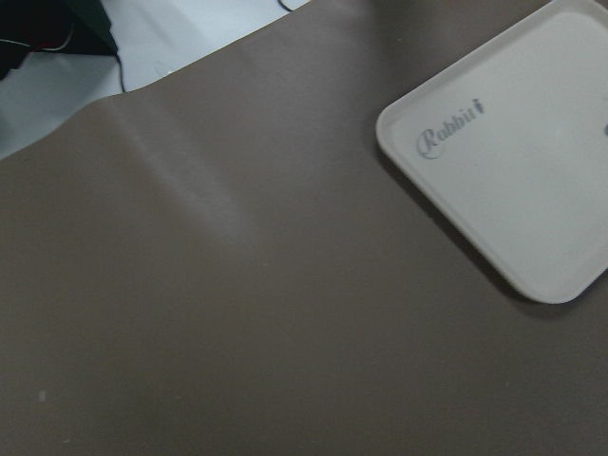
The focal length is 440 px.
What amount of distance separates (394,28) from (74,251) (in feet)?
1.214

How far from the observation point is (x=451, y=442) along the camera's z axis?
12.41 inches

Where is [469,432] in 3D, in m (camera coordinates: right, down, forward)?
(0.119, 0.146, 0.318)

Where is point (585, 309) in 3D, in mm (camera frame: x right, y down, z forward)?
(226, 63, 353)

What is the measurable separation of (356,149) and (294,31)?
0.482ft

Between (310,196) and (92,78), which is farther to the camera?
(92,78)

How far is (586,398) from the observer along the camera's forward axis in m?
0.328

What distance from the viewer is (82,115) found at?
0.396m

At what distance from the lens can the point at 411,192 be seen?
387mm

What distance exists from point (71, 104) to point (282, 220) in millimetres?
339

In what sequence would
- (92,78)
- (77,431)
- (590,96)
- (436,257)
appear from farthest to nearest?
(92,78)
(590,96)
(436,257)
(77,431)

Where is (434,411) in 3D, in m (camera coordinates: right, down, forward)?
(0.095, 0.132, 0.322)

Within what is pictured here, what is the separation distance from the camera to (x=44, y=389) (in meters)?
0.319

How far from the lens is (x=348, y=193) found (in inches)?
15.13

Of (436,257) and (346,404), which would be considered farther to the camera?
(436,257)

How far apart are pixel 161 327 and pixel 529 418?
281 mm

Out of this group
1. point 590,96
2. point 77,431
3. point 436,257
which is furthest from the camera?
point 590,96

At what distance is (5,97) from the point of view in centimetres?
53.3

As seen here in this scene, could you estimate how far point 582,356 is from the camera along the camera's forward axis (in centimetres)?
34.0

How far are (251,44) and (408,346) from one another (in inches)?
12.63

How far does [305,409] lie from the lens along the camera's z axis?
1.050 ft

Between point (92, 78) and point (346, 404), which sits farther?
point (92, 78)

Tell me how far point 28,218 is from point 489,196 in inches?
15.44
